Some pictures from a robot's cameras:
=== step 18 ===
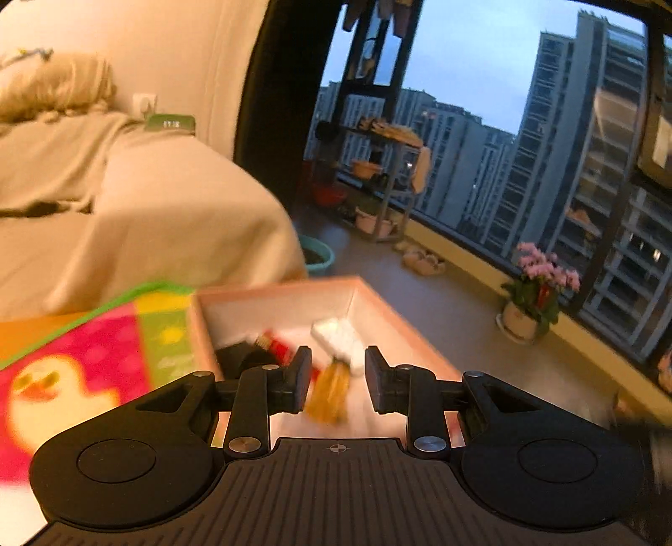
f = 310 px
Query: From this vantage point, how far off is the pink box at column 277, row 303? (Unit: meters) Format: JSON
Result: {"answer_m": 0.33}
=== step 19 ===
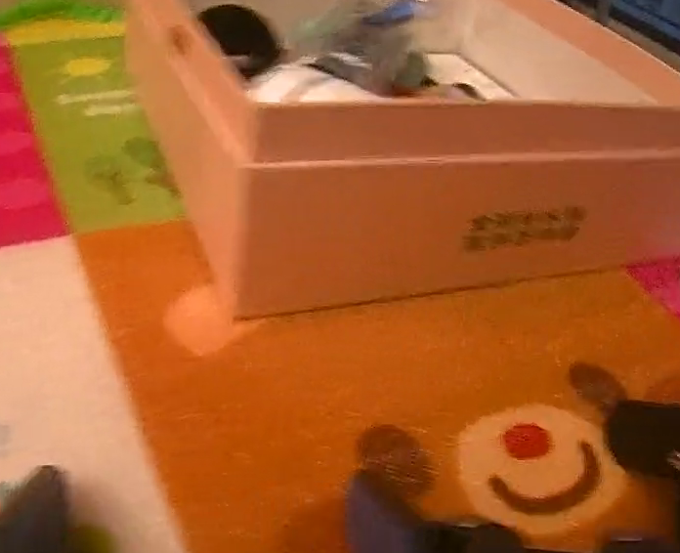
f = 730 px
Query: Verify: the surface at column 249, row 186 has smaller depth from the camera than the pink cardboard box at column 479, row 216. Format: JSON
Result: {"answer": true}
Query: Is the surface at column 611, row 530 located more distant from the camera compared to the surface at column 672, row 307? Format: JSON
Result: {"answer": false}
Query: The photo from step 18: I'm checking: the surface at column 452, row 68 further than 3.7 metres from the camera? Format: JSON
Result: {"answer": false}
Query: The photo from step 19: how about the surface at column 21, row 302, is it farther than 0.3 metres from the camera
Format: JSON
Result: {"answer": false}
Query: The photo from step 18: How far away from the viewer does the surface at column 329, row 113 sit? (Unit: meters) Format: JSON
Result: {"answer_m": 2.99}
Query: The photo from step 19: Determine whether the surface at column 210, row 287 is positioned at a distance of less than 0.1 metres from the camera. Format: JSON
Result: {"answer": false}
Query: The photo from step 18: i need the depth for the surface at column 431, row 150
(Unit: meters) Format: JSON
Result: {"answer_m": 2.06}
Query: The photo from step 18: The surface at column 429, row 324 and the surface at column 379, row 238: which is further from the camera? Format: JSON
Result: {"answer": "surface at column 379, row 238"}
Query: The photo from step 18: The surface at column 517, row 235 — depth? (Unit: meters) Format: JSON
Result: {"answer_m": 1.92}
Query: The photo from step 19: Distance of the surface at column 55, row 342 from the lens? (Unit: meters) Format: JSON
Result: {"answer_m": 0.19}
